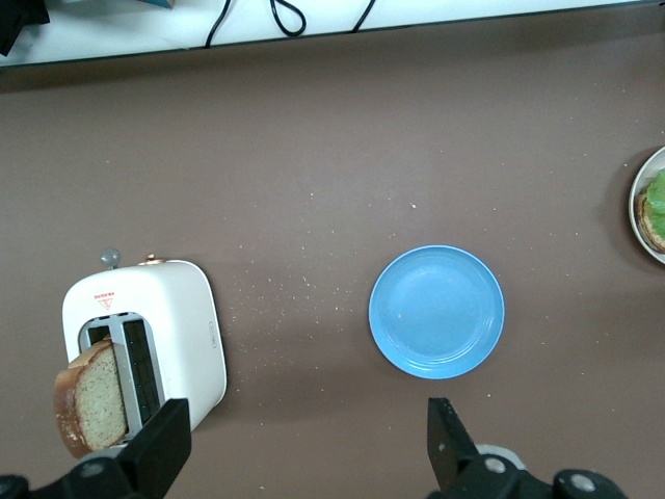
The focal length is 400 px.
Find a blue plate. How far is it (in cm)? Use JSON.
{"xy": [437, 311], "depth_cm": 60.5}
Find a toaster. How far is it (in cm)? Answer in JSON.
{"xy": [153, 306], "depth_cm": 45.9}
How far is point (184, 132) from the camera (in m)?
0.614
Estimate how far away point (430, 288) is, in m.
0.604
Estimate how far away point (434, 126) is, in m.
0.607
